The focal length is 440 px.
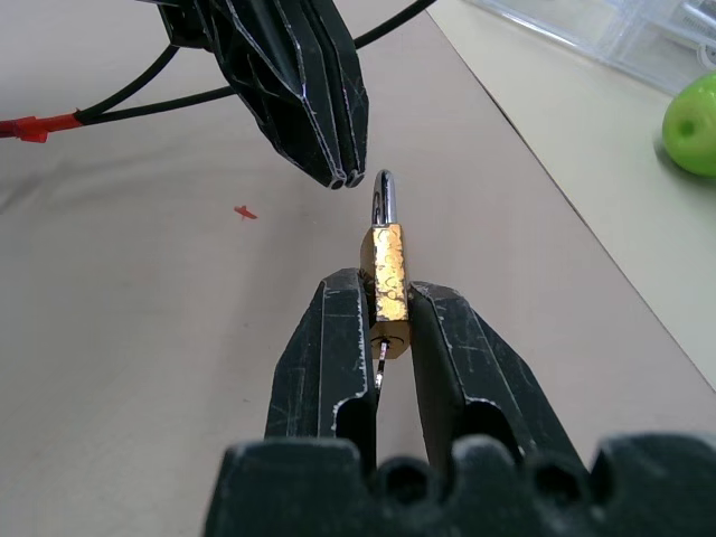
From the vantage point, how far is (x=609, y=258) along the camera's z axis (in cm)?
26.8

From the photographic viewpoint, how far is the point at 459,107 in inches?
13.13

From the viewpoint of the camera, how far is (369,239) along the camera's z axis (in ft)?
0.355

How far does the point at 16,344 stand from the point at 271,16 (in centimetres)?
18.9

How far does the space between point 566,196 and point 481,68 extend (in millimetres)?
141

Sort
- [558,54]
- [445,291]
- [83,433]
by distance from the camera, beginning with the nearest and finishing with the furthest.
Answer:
[445,291] < [83,433] < [558,54]

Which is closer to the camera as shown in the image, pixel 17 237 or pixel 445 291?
pixel 445 291

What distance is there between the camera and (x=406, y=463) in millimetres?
58

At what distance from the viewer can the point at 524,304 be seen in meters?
0.242

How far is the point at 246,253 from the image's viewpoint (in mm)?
237

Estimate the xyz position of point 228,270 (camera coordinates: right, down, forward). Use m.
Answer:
(-0.065, 0.003, 0.230)

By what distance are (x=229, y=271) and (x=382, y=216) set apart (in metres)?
0.139

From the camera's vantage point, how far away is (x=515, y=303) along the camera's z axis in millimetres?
242

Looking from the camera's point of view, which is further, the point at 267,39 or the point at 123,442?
the point at 123,442

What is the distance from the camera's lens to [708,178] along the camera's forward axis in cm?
31.8

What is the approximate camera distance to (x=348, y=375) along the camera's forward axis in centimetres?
6.6

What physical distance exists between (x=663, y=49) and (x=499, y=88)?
138mm

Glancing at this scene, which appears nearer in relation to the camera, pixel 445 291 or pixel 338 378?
pixel 338 378

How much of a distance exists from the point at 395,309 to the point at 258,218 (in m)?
0.171

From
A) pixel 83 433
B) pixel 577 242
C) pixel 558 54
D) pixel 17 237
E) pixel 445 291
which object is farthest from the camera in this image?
pixel 558 54

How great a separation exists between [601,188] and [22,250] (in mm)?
354

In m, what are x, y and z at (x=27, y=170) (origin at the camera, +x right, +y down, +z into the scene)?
(-0.188, -0.054, 0.249)

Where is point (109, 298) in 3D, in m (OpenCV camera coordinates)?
(-0.120, 0.016, 0.214)
